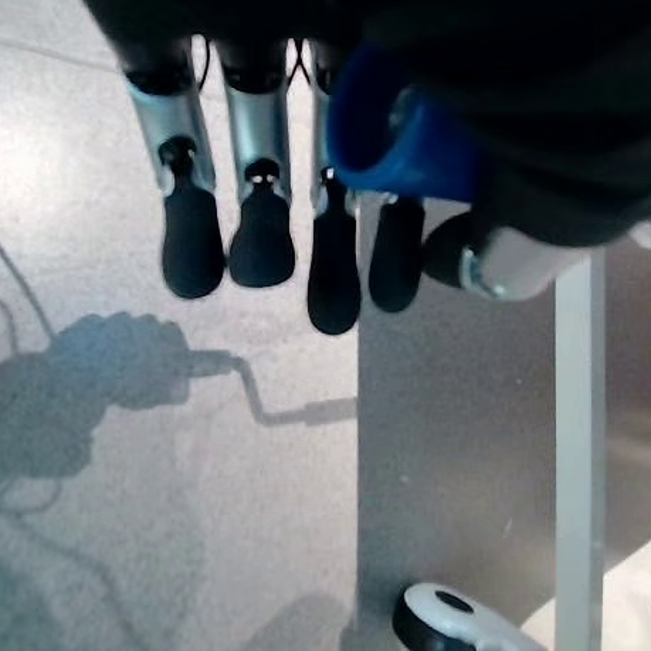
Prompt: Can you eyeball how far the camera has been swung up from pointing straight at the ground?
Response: 33 deg

